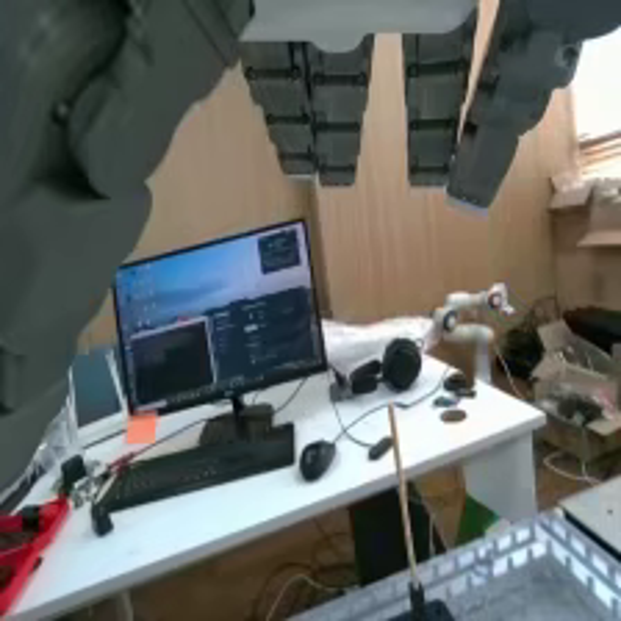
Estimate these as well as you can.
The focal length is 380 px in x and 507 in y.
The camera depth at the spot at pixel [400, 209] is 2.79 m.
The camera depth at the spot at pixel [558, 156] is 3.11 m.
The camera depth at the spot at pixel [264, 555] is 1.90 m.
